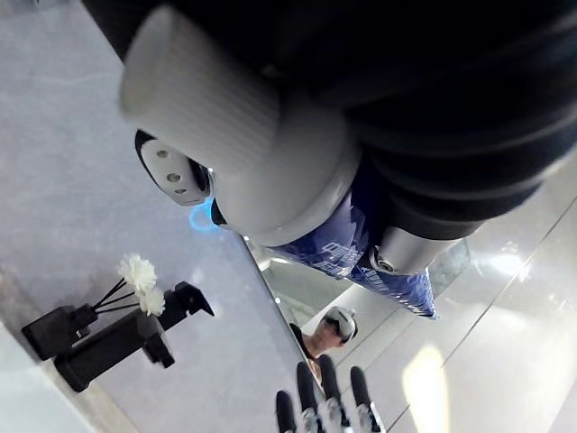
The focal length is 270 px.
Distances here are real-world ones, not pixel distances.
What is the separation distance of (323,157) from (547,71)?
0.144ft

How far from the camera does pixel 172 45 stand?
0.051m

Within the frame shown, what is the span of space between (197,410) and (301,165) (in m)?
0.693

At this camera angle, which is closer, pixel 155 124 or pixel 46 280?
pixel 155 124

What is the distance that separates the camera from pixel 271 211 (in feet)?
0.262

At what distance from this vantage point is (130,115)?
0.059 meters

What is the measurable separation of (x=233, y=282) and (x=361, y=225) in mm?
572

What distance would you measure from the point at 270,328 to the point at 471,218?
65.3cm

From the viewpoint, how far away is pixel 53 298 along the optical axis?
1.558ft

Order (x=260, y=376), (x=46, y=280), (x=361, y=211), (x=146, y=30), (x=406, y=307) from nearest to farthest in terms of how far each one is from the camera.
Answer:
(x=146, y=30) < (x=361, y=211) < (x=406, y=307) < (x=46, y=280) < (x=260, y=376)

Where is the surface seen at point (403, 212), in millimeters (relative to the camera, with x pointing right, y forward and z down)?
(31, 80, -3)

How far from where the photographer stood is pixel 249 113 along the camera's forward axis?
0.064 metres

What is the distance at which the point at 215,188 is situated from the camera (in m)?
0.088

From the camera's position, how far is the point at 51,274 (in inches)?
18.80

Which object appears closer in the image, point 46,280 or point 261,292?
point 46,280

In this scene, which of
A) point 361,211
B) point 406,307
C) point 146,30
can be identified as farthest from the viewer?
point 406,307

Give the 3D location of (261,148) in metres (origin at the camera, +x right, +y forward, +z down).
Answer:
(-0.009, 0.071, -0.020)

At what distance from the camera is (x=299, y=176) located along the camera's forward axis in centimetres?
7.4

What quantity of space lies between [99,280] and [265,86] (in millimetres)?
596

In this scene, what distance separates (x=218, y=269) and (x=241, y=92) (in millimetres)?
584

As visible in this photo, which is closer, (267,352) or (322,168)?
(322,168)

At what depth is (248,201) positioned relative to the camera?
81mm

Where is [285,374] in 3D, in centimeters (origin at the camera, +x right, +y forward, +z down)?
(-2.8, 67.7, 37.4)
